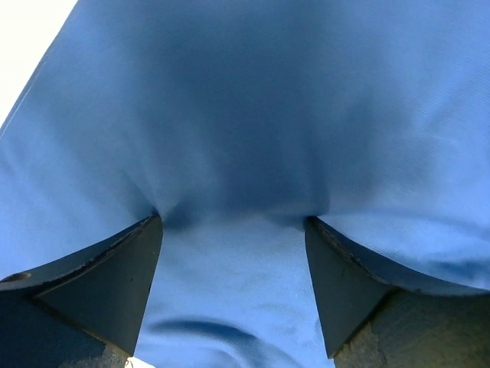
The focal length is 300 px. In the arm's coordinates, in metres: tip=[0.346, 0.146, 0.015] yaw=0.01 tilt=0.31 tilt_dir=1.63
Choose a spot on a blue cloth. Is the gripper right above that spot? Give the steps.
Blue cloth: at (237, 118)
Going straight down, the gripper lands at: (233, 222)
Offset right in the image ≈ 0.003 m
Offset up in the image ≈ 0.055 m
Image right, in the arm's axes = (cos(yaw), sin(yaw)) = (cos(0.01), sin(0.01)) = (1.000, 0.010)
Image up, in the arm's axes = (-sin(yaw), cos(yaw)) = (-0.010, 1.000)
Move = offset right × image right + offset up × image up = 0.003 × (1.000, 0.010) + 0.055 × (-0.010, 1.000) = (0.002, 0.055) m
Goal = tip + move = (0.346, 0.146) + (0.002, 0.055) = (0.348, 0.201) m
Distance to move = √(0.002² + 0.055²) = 0.055 m
Lined up (within 0.02 m)? 0.055 ≥ 0.02, so no
